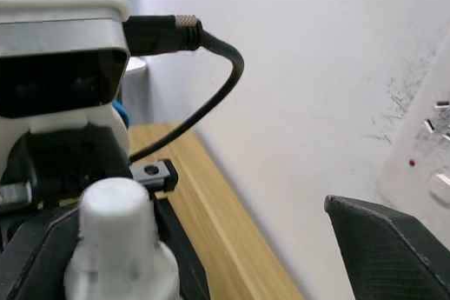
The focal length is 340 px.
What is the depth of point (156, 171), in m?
0.143
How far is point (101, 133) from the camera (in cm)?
13.6
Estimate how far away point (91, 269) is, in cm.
7.3
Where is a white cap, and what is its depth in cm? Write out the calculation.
Location: (117, 272)
Edge pixels: (64, 282), (177, 268)
Size in pixels = sqrt((177 - 64)^2 + (282 - 268)^2) = 114 px
True size ≈ 2.6 cm
Distance from the camera = focal length * true size / size in pixels = 340 * 2.6 / 114 = 7.8 cm
